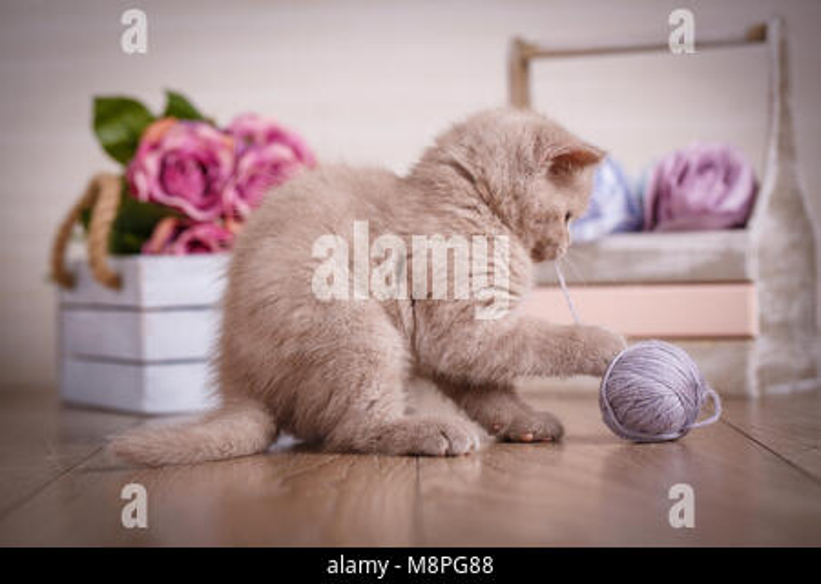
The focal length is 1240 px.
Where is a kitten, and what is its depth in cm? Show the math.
Pixel: (396, 336)
Edges: (148, 464), (601, 157)
Span in the image = sqrt((601 - 148)^2 + (464 - 157)^2) = 547 px
Real span: about 35.8 cm
Distance = focal length * real span / span in the image = 1240 * 35.8 / 547 = 81.2 cm
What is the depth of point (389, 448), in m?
0.792
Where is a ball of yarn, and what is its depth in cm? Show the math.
Pixel: (654, 393)
Edges: (601, 391), (717, 396)
Span in the image = sqrt((717 - 601)^2 + (396 - 391)^2) = 116 px
Real span: about 7.5 cm
Distance = focal length * real span / span in the image = 1240 * 7.5 / 116 = 80.2 cm
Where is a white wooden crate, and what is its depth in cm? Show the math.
Pixel: (143, 334)
Edges: (62, 396), (227, 260)
Span in the image = sqrt((227 - 62)^2 + (396 - 260)^2) = 214 px
Real span: about 17.9 cm
Distance = focal length * real span / span in the image = 1240 * 17.9 / 214 = 103.7 cm
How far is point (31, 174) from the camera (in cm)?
138.1
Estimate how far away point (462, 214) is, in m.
0.827
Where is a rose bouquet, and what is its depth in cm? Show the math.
Pixel: (190, 174)
Edges: (86, 212), (314, 165)
Span in the image = sqrt((314 - 86)^2 + (212 - 165)^2) = 233 px
Real span: about 20.0 cm
Distance = focal length * real span / span in the image = 1240 * 20.0 / 233 = 106.4 cm
